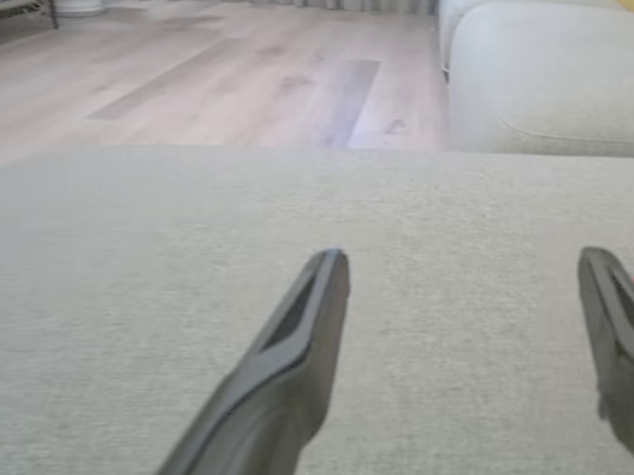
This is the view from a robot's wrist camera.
What's the camera's distance to the surface at (x=362, y=186)?
Roughly 40.1 cm
What's the camera's distance to the surface at (x=209, y=23)?
Roughly 307.0 cm
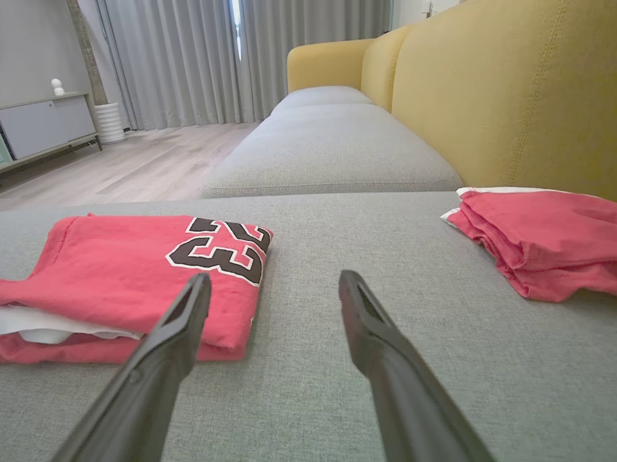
What's the camera's distance to the surface at (x=290, y=81)?
Roughly 270.6 cm
What's the camera's distance to the surface at (x=181, y=265)?
Roughly 22.2 cm
